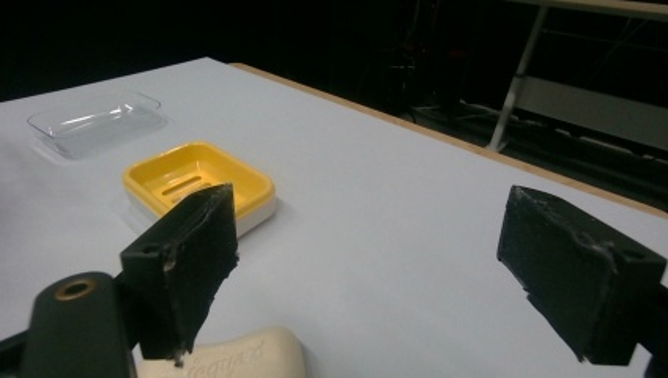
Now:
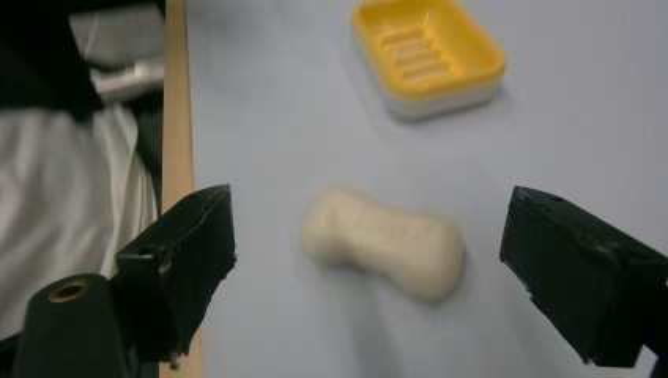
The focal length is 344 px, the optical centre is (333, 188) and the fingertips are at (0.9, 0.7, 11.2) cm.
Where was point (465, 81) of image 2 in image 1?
[248, 205]
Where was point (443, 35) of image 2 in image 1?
[217, 177]
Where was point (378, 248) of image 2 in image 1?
out of view
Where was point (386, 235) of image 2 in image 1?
[225, 370]
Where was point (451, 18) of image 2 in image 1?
[217, 162]
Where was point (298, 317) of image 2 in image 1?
out of view
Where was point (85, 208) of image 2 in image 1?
out of view
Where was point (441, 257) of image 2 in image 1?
[285, 366]
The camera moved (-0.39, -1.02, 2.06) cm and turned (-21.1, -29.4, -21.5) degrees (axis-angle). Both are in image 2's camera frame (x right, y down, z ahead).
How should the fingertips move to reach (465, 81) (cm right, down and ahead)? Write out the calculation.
In image 1: (248, 205)
Lens distortion: small, but there's too little parallax to triangulate reliably
Estimated depth ≈ 24.5 cm
Right of the camera = (x − centre x) × depth ÷ focal length = (465 − 333) × 24.5 ÷ 344 = 9.4 cm
Down from the camera = (y − centre y) × depth ÷ focal length = (81 − 188) × 24.5 ÷ 344 = -7.6 cm
From the fingertips = (right, down, depth) − fingertips = (9.4, -7.6, 24.5) − (0.9, 0.7, 11.2) = (8.5, -8.3, 13.3) cm
Is that point where the fingertips would close? no
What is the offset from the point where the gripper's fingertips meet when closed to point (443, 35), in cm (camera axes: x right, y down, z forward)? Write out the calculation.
In image 1: (217, 177)
Lens distortion: small, but there's too little parallax to triangulate reliably
Estimated depth ≈ 31.0 cm
Right of the camera = (x − centre x) × depth ÷ focal length = (443 − 333) × 31.0 ÷ 344 = 9.9 cm
Down from the camera = (y − centre y) × depth ÷ focal length = (35 − 188) × 31.0 ÷ 344 = -13.8 cm
From the fingertips = (right, down, depth) − fingertips = (9.9, -13.8, 31.0) − (0.9, 0.7, 11.2) = (9.0, -14.5, 19.8) cm
Is that point where the fingertips would close? no
